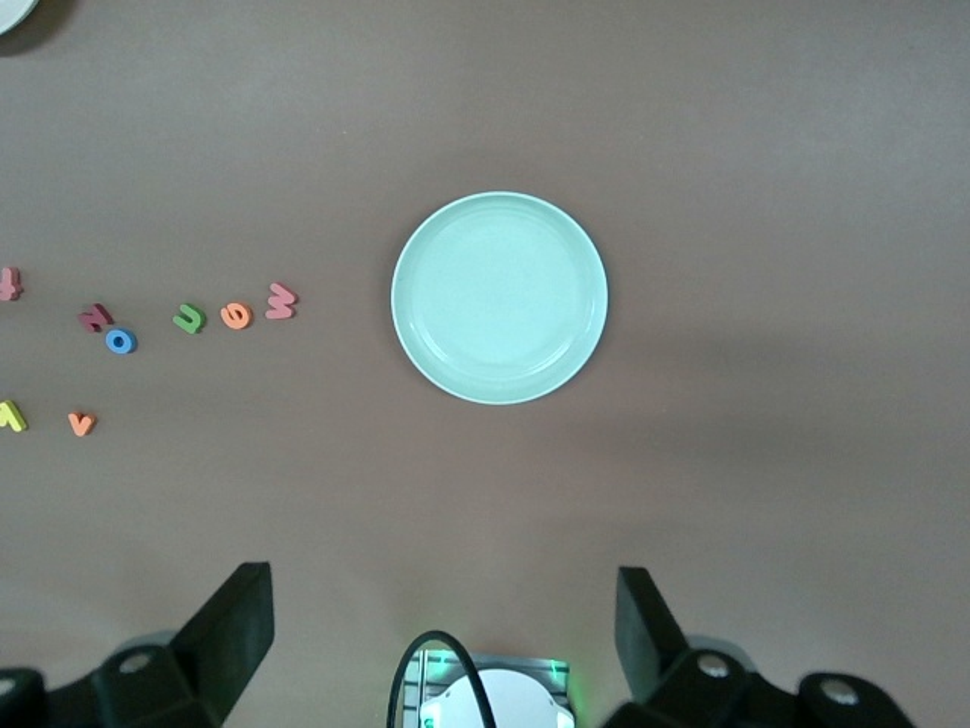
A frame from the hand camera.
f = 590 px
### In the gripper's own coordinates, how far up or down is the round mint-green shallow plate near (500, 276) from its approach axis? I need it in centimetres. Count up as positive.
9.8

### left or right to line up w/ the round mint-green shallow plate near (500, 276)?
right

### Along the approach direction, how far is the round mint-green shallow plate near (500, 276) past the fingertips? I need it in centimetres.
40.4

